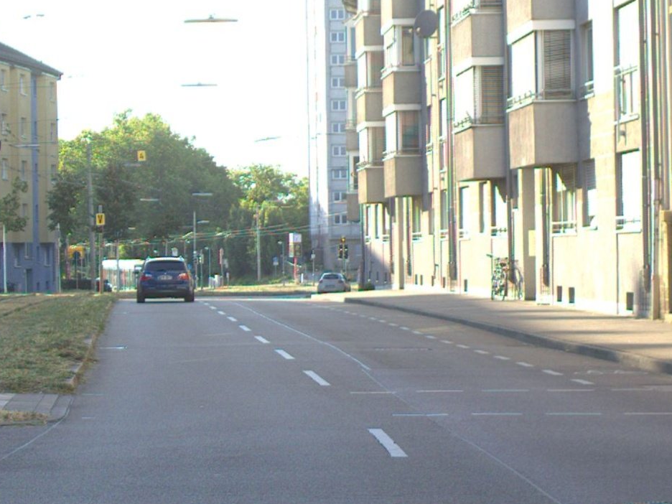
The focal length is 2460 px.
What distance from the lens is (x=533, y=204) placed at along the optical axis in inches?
2351

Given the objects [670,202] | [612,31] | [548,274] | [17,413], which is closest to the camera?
[17,413]

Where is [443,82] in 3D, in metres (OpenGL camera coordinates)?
(3.40, 5.37, -78.64)

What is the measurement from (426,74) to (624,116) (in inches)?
1247

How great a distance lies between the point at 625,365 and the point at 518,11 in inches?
1150

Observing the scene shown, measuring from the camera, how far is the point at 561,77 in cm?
5073

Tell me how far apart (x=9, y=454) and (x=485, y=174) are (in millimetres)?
44636

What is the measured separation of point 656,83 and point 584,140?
6.11 metres

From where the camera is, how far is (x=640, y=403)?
2467 centimetres

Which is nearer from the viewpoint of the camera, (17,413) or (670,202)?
(17,413)

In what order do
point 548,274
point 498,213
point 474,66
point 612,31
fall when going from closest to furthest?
1. point 612,31
2. point 548,274
3. point 498,213
4. point 474,66

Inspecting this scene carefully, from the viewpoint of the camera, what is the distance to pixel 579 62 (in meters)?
50.7

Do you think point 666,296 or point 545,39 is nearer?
point 666,296

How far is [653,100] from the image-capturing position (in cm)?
4507

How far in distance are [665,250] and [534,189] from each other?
634 inches

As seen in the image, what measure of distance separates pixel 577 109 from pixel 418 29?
28967mm

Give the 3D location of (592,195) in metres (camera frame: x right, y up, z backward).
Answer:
(5.40, 1.18, -52.27)

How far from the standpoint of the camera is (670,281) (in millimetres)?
43347

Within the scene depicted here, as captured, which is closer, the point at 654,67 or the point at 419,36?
the point at 654,67

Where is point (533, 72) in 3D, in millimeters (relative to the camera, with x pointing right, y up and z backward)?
(4752, 4314, -59867)

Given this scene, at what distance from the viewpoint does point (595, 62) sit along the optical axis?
5077cm

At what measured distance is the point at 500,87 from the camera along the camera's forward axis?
2375 inches

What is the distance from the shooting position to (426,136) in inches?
3118
